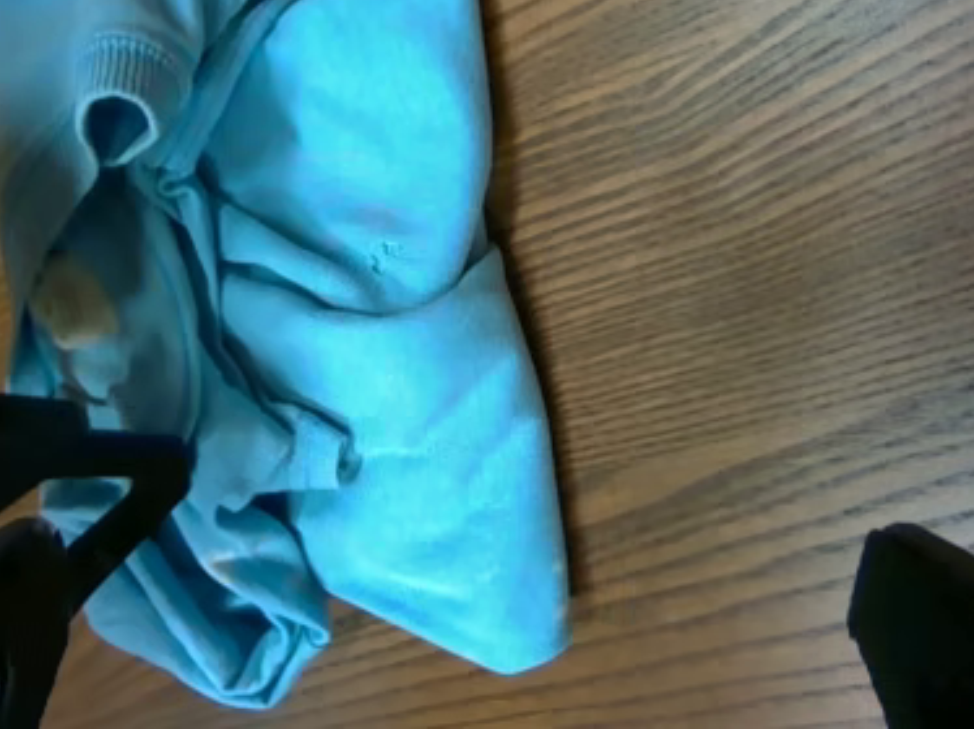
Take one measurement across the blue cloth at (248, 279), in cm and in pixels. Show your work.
Physical size ≈ 13.1 cm
Edge pixels: (14, 313), (490, 245)
Size in the image = √((490 − 14)² + (313 − 245)²) = 481 px
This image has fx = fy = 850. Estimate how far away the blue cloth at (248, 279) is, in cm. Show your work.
Distance = focal length × physical size / size in the image = 850 × 13.1 / 481 = 23.1 cm
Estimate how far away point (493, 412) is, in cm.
22.0
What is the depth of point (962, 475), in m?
0.186
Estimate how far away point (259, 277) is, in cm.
23.3
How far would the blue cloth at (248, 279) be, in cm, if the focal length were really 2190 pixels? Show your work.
Distance = focal length × physical size / size in the image = 2190 × 13.1 / 481 = 59.6 cm
